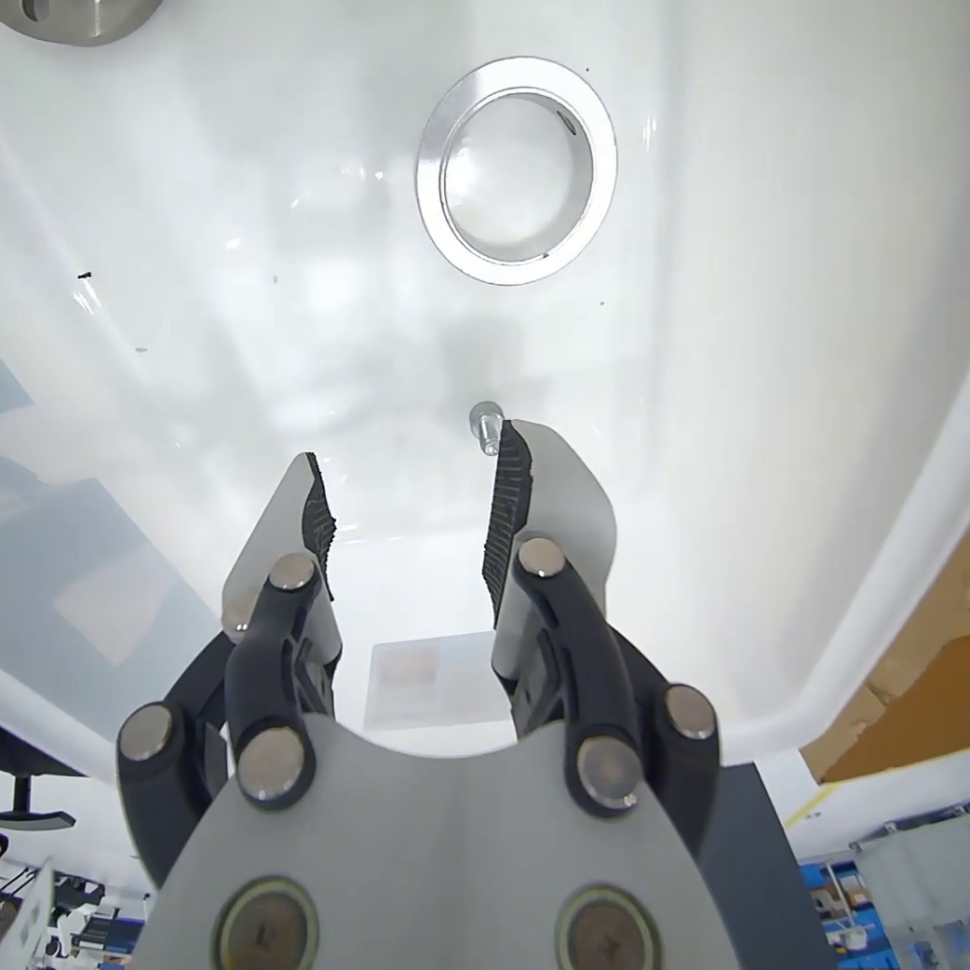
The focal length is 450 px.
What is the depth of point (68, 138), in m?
0.110
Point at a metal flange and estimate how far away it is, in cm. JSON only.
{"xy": [67, 5], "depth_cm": 8.6}
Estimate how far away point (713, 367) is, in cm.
15.3
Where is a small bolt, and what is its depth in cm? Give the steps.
Location: (482, 424)
Opposite edges: (481, 449), (490, 401)
Size in the image = sqrt((490 - 481)^2 + (449 - 401)^2) = 49 px
Real size ≈ 1.8 cm
Distance from the camera = focal length * real size / size in the image = 450 * 1.8 / 49 = 16.5 cm
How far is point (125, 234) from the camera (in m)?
0.125
